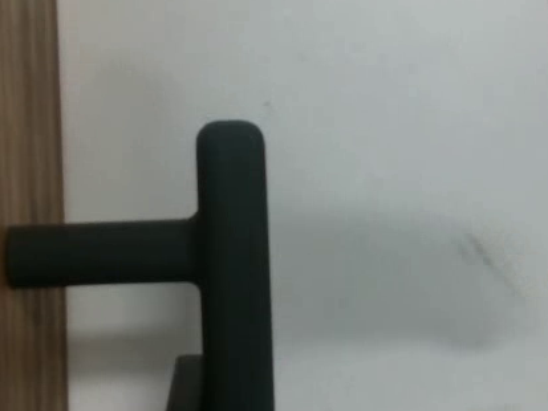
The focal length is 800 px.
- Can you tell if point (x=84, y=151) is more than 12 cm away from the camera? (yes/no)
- yes
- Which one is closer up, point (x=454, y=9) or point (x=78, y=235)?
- point (x=78, y=235)
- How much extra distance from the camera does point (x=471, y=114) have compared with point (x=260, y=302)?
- 11.5 cm
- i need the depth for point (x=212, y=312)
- 13.2 cm
